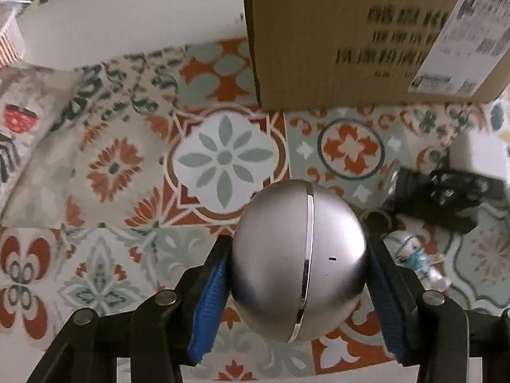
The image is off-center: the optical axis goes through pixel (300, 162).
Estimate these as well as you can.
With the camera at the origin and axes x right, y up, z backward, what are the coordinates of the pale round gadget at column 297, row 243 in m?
(0.000, -0.026, -0.100)

